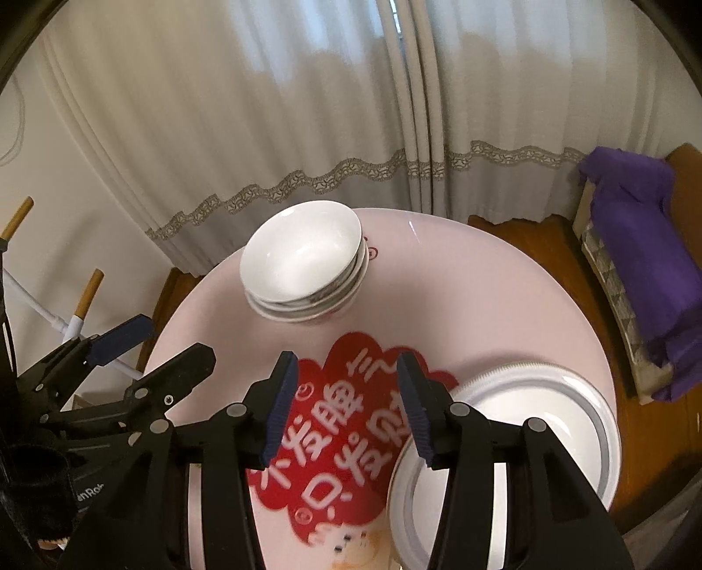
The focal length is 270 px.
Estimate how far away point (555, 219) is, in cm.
101.5
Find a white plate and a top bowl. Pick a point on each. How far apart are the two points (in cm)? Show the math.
White plate: at (515, 393), depth: about 16.8 cm
Top bowl: at (303, 248), depth: about 27.7 cm
Difference in the image plane: about 21.3 cm
Depth difference = 27.7 - 16.8 = 10.9 cm
Straight-line distance = sqrt(difference in the image plane^2 + depth difference^2) = sqrt(21.3^2 + 10.9^2) = 23.9 cm
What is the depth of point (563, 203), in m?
0.899
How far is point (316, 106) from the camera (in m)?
0.720
